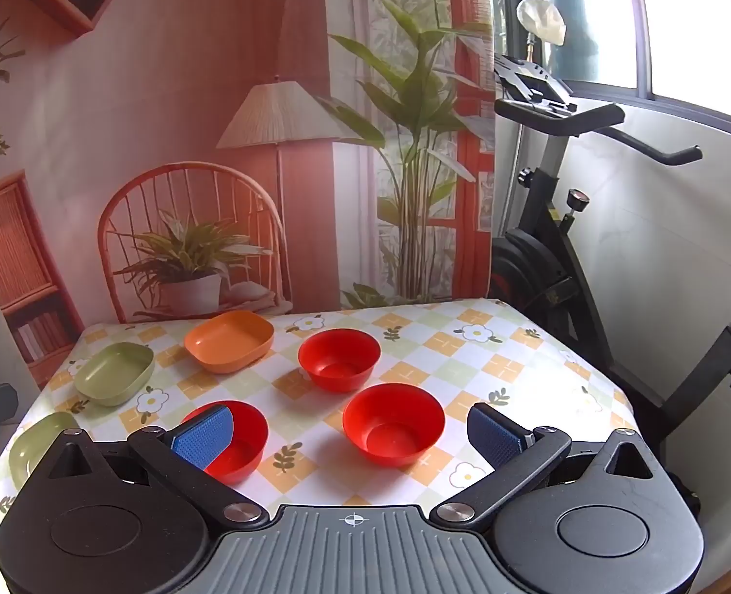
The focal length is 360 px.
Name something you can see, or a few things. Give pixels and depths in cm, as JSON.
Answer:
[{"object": "bowl", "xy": [393, 424], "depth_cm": 44.7}]

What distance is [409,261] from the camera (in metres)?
0.864

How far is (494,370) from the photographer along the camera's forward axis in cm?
54.6

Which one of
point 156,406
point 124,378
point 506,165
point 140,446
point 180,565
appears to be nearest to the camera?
point 180,565

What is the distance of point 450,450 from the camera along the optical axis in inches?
16.29

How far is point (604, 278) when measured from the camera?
0.953 metres

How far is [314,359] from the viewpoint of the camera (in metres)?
0.541

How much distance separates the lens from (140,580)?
32 mm

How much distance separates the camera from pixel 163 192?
0.614m

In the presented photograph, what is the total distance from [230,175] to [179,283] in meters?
0.262

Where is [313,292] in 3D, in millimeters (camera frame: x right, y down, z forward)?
(-120, -12, 840)

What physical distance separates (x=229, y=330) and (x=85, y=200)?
423mm

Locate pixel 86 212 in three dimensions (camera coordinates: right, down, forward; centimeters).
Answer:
(-57.2, -18.7, 57.0)

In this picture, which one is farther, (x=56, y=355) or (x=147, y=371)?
(x=56, y=355)

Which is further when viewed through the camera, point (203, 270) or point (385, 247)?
point (385, 247)

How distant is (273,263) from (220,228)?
0.141m

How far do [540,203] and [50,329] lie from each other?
1277 mm

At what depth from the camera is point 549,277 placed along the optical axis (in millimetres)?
820
